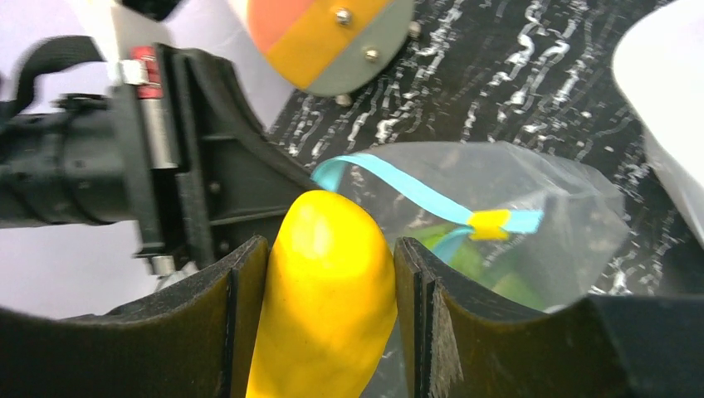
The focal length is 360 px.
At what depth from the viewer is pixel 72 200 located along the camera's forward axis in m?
0.16

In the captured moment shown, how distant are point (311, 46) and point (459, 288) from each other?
46.4cm

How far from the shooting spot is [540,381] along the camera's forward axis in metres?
0.05

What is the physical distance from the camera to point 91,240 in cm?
62.1

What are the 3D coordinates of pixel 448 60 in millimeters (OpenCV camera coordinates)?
(140, -207, 521)

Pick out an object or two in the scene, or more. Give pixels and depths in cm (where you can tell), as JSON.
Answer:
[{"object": "yellow toy fruit", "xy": [324, 290], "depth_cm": 12.6}, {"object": "clear zip-top bag", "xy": [532, 224]}]

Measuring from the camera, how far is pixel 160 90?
0.15 meters

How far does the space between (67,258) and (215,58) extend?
632mm

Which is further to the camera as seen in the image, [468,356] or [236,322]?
[236,322]

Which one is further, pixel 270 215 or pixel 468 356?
pixel 270 215

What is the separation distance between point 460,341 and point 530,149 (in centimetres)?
39.6

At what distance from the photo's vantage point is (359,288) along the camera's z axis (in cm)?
12.8

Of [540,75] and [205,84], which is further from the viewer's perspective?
[540,75]

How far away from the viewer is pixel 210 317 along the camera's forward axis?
8.4cm

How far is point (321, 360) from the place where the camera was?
129 millimetres

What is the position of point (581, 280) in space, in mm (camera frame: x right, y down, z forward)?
(219, 75, 342)

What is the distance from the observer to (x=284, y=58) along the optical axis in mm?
480

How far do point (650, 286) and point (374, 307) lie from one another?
0.31 meters
